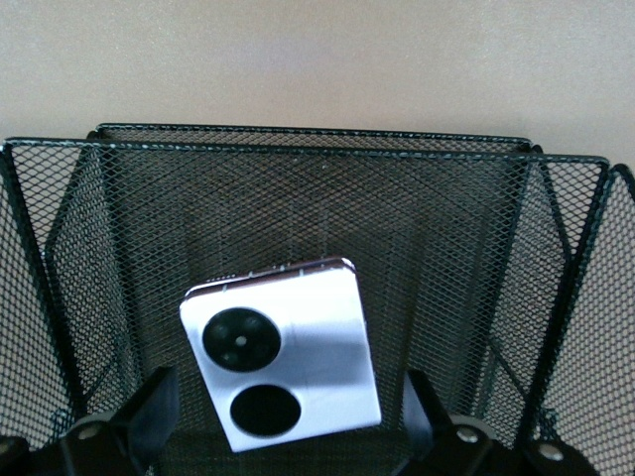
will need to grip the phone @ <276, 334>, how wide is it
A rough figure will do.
7 centimetres

